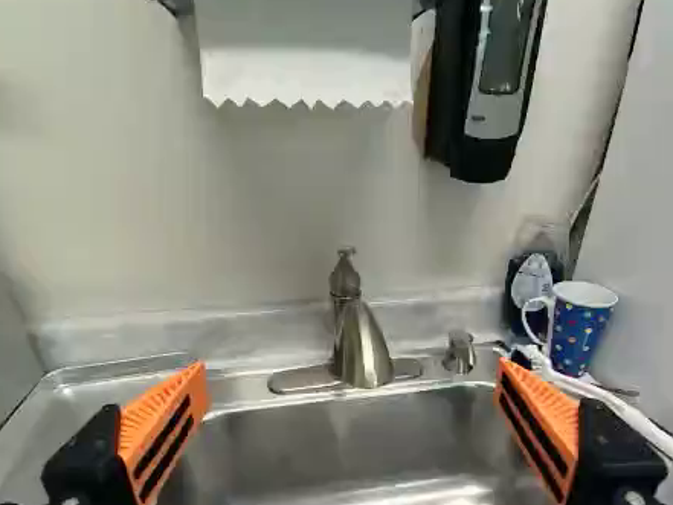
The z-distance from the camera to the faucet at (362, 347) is 14.0 inches.
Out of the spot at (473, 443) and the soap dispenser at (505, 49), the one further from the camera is the spot at (473, 443).
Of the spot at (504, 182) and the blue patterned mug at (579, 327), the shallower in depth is the blue patterned mug at (579, 327).
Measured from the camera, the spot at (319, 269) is 25.5 inches away.
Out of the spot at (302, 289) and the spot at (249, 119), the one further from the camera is the spot at (302, 289).
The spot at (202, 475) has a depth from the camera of 20.3 inches.
